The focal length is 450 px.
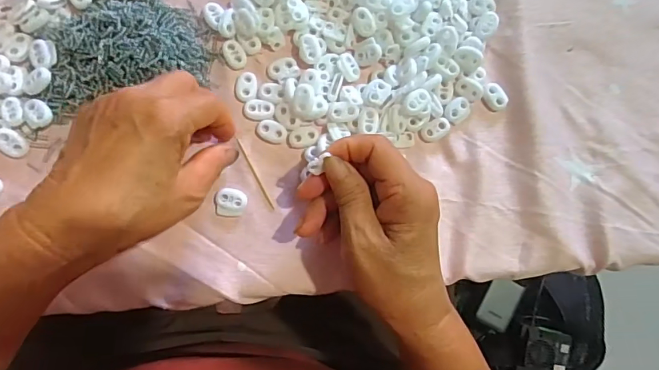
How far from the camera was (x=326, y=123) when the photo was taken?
33.6 centimetres

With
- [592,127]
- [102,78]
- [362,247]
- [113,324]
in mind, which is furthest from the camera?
[113,324]

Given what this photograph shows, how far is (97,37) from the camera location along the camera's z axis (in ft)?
1.032

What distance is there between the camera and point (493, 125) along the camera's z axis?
0.346 meters

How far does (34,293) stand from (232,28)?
8.46 inches

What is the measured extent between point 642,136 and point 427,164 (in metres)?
0.178

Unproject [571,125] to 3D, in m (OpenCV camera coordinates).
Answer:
(0.191, -0.047, 0.350)

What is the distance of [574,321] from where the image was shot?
0.646 metres

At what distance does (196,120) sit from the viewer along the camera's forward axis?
269mm

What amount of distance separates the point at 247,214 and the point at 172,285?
7.1 cm

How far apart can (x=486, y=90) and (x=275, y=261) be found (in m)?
0.208

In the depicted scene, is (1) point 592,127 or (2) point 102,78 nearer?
(2) point 102,78

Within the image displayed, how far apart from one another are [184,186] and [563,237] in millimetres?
275

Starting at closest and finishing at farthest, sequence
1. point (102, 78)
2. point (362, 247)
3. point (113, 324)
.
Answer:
point (362, 247) < point (102, 78) < point (113, 324)

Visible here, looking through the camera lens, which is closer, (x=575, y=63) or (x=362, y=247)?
(x=362, y=247)

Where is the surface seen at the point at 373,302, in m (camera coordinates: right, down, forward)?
(0.027, 0.071, 0.275)

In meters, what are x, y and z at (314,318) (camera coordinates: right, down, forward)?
(-0.016, 0.138, 0.469)

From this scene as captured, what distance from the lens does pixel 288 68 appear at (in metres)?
0.336

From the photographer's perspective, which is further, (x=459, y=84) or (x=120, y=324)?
(x=120, y=324)

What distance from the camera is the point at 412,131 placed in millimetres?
341

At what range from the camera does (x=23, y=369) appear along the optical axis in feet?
1.329

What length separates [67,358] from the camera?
1.319ft

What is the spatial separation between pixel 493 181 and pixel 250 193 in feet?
0.601
